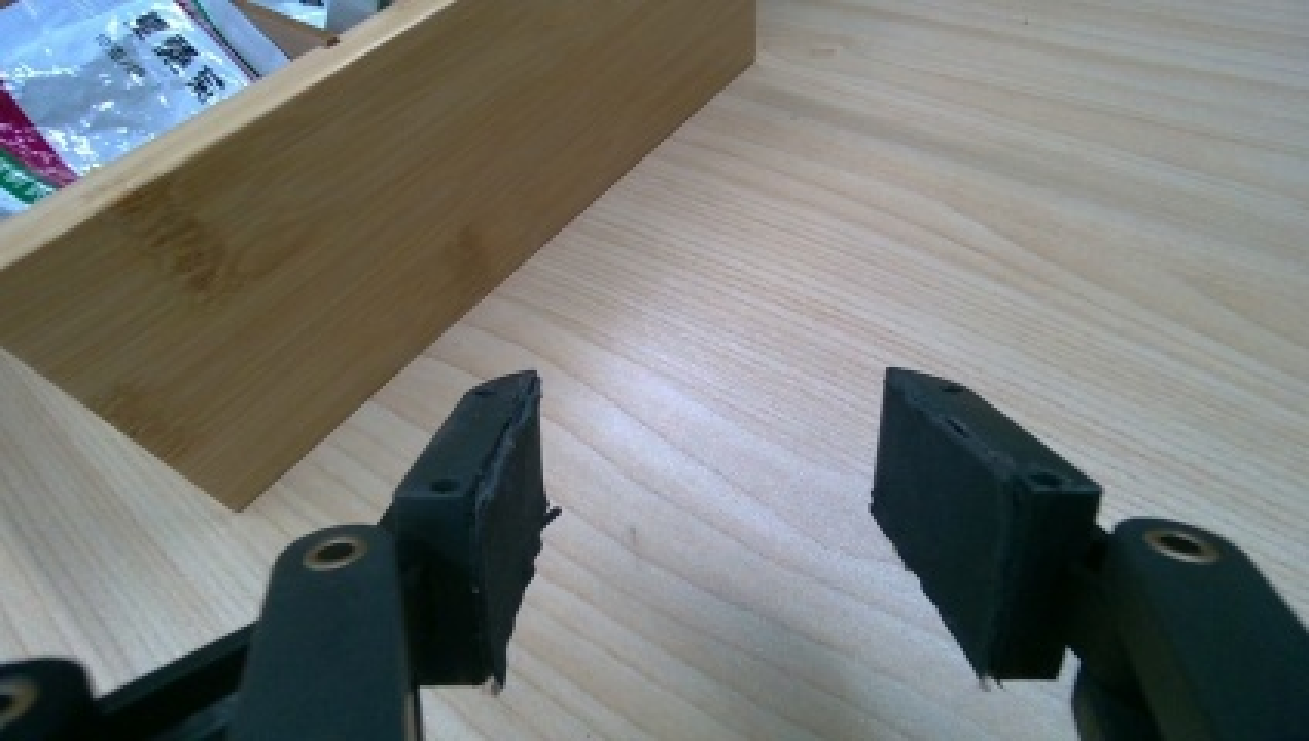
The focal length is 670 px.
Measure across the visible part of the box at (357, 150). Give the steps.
True span ≈ 7.3 cm
Opposite edges: (285, 68), (483, 294)
Span in pixels = √((483 - 285)² + (294 - 68)²) = 300 px
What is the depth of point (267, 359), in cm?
14.7
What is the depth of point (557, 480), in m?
0.15
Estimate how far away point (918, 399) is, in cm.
8.9
